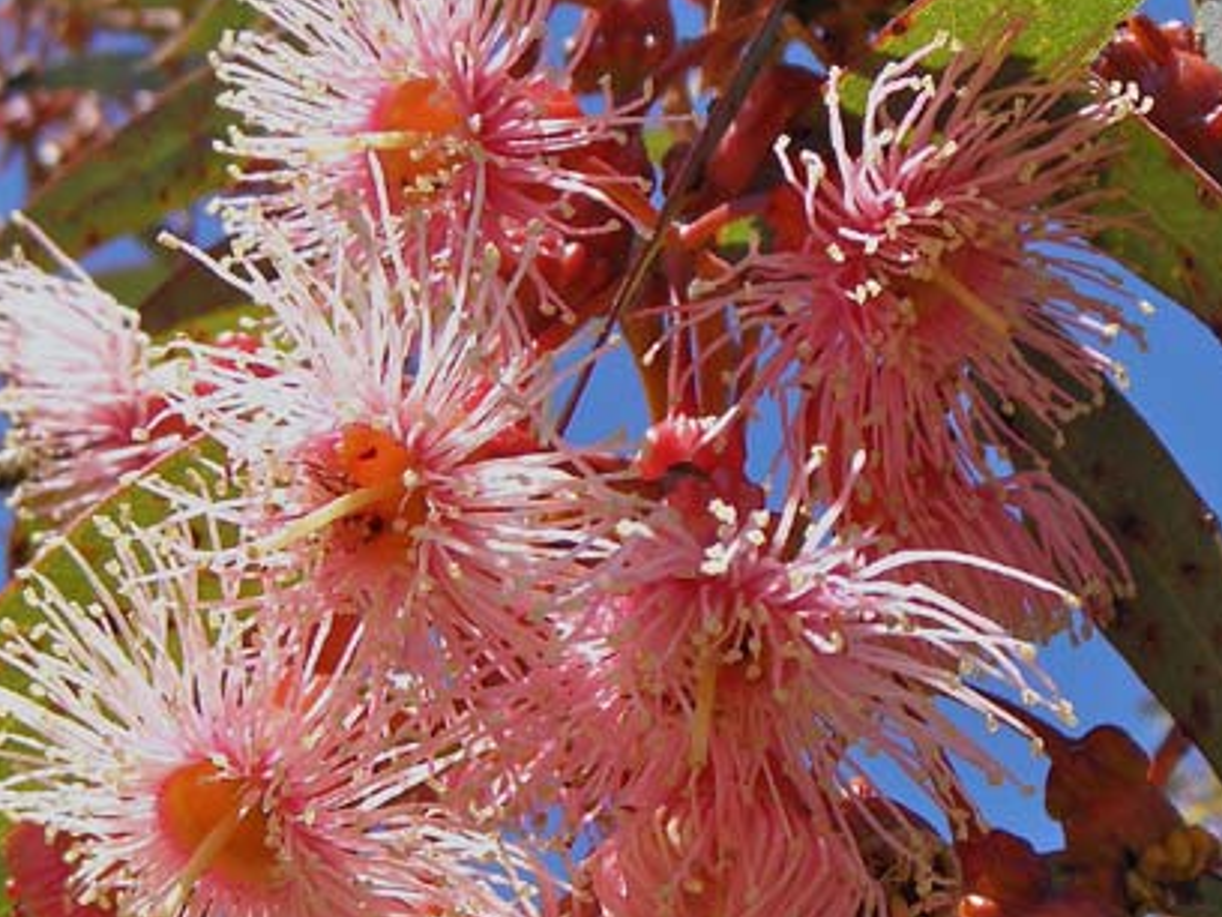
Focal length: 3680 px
### Tell me the distance from the viewpoint to the pink eucalyptus flower @ (935,271). I need it in cm. A rough figure will do.
Roughly 23 cm

### check: width of the pink eucalyptus flower @ (935,271) < 7 cm? Yes or no?
Yes

